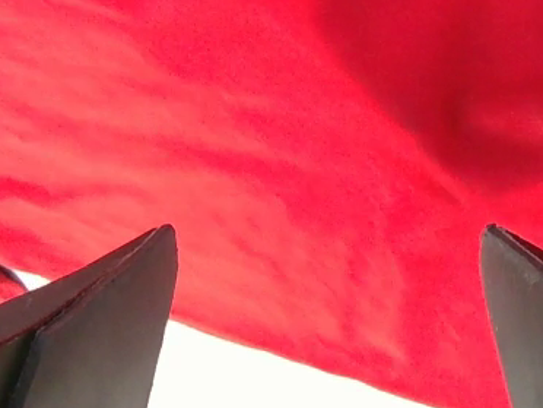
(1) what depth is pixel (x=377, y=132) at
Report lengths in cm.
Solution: Roughly 17.6 cm.
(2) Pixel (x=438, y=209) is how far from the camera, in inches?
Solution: Roughly 7.3 in.
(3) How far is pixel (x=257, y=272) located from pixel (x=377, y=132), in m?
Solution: Roughly 0.095 m.
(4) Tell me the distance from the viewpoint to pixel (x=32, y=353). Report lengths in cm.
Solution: Roughly 8.2 cm.
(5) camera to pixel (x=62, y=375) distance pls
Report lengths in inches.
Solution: Roughly 3.6 in.
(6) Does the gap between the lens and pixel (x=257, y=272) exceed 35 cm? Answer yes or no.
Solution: No.
